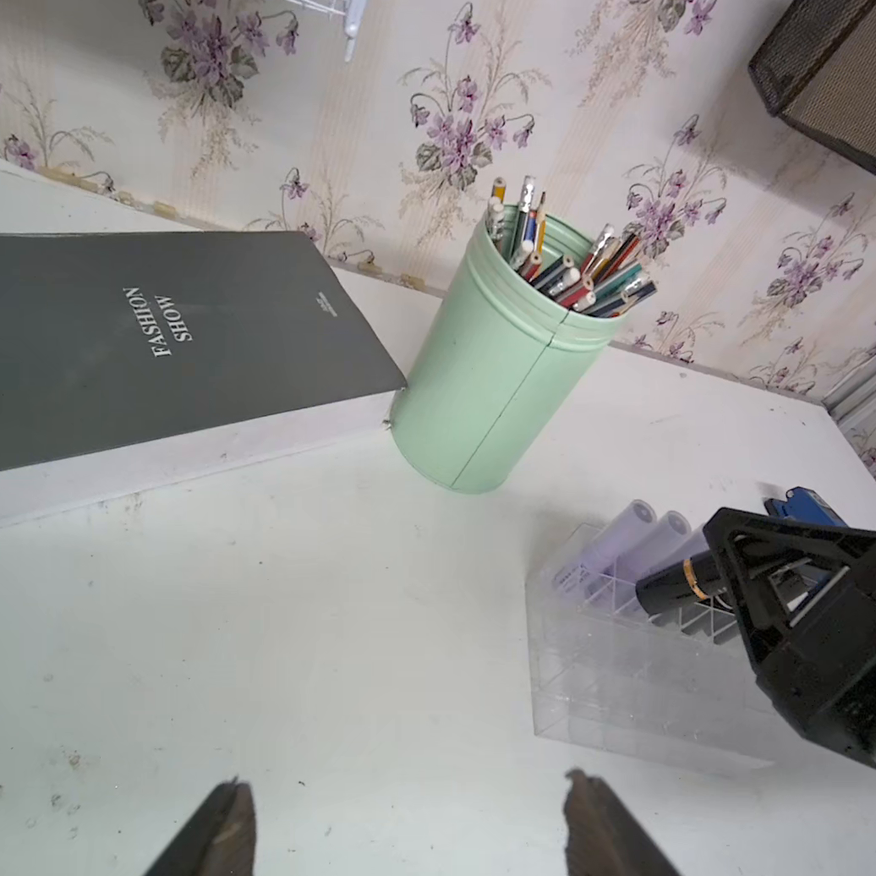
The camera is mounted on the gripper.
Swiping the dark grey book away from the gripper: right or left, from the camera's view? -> left
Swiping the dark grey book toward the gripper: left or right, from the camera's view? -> right
